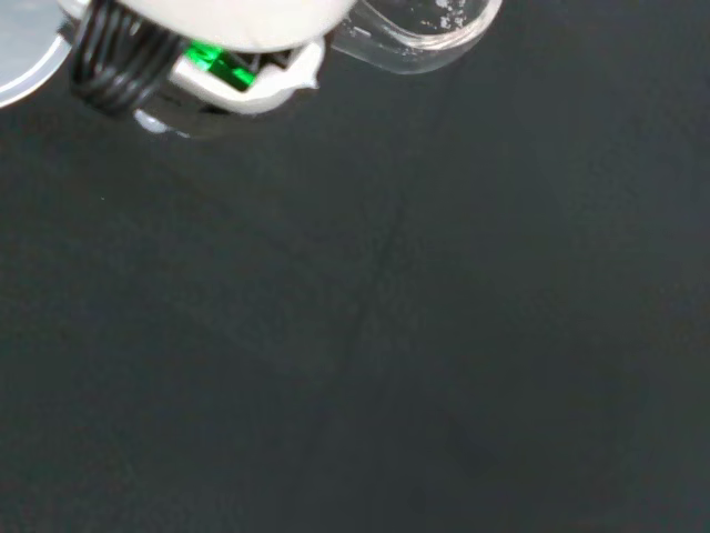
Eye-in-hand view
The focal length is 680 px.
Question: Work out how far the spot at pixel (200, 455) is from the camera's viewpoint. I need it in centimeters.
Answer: 32.0 cm or so.

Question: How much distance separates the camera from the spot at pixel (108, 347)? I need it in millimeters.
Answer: 308 mm.

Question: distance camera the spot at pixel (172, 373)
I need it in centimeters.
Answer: Roughly 32.1 cm.

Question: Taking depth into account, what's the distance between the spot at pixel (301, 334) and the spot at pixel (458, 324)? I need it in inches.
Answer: They're about 4.6 in apart.

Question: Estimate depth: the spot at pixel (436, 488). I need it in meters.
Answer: It's roughly 0.392 m from the lens.

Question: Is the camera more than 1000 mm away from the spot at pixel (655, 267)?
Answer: no

